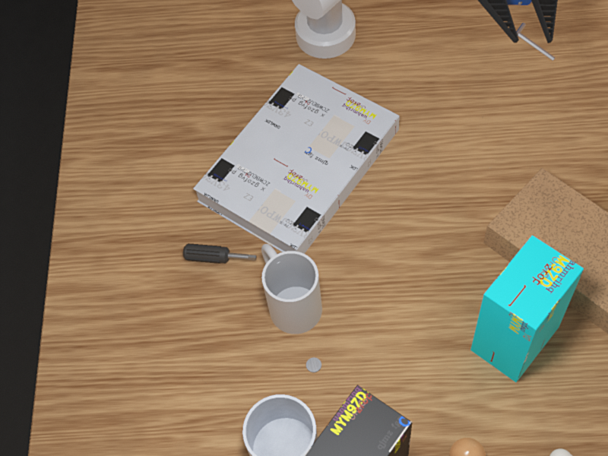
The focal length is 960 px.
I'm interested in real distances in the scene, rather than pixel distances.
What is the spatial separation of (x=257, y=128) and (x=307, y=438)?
42.1cm

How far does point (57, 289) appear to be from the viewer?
4.015 feet

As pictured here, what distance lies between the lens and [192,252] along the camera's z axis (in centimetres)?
121.2

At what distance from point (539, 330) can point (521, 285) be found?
5.2cm

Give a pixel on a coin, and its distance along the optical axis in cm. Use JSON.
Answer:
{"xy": [313, 365], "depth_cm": 115.0}

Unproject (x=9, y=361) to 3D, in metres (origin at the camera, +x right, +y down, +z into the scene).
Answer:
(-0.623, 0.282, 2.037)

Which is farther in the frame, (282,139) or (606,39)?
(606,39)

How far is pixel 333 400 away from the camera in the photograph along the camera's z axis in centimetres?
112.9

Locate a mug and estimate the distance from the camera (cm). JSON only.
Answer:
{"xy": [291, 284], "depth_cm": 119.3}

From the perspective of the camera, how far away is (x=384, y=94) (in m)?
1.338

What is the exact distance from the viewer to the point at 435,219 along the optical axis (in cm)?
123.8

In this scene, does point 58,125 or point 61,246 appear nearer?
point 61,246

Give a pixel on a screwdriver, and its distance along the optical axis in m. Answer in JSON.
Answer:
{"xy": [212, 254], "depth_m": 1.209}

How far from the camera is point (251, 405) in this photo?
44.61 inches

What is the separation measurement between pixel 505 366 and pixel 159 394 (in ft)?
1.342

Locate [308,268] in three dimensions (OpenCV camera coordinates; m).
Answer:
(0.005, 0.048, 1.139)

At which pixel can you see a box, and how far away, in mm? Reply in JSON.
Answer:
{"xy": [524, 307], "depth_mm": 999}

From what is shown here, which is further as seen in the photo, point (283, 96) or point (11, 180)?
point (11, 180)

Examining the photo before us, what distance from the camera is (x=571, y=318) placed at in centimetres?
116.0

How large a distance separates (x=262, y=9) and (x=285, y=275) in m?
0.463

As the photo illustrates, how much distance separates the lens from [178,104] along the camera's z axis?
1.352 m
